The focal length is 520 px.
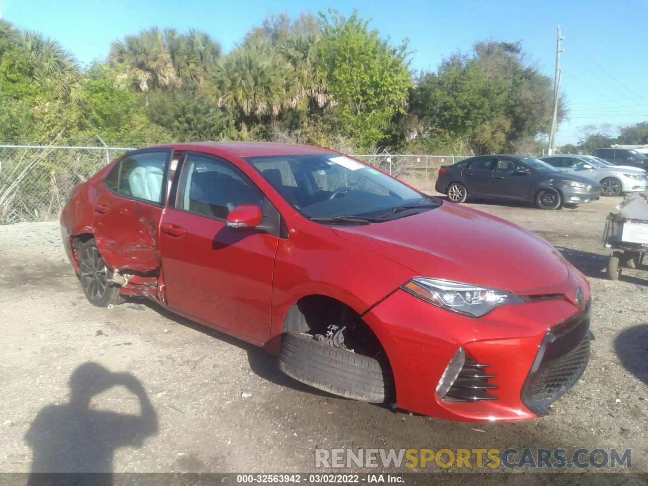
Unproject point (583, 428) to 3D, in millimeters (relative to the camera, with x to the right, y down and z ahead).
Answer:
(1568, 1124, 3154)

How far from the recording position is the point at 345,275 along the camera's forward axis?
3.00 meters

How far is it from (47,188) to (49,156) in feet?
2.18

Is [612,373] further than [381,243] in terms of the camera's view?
Yes

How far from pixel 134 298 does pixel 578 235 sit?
7.80 m

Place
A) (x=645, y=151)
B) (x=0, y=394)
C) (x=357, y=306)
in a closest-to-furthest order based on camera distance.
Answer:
(x=357, y=306) → (x=0, y=394) → (x=645, y=151)

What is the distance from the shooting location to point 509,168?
47.4 ft

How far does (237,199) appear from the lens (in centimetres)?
379

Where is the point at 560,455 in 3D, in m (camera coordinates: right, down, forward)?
(1.33, 1.19, 2.93)

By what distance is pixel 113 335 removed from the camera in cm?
457

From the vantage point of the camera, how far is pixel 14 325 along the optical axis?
480cm

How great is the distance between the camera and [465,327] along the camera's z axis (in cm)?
269

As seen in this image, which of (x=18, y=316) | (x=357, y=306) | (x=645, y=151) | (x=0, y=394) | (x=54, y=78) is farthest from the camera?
(x=645, y=151)

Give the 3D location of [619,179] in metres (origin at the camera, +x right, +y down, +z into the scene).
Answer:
(9.89, -2.13, 17.45)

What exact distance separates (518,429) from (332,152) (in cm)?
268

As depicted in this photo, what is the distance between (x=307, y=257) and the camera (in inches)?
126

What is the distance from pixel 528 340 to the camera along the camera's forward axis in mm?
2689

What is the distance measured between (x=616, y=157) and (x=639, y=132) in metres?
46.3

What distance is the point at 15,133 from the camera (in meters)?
12.2

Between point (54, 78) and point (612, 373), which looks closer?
point (612, 373)

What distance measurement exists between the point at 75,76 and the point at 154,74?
14683 mm

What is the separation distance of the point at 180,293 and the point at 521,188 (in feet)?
39.4

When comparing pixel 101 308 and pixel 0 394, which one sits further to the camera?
pixel 101 308
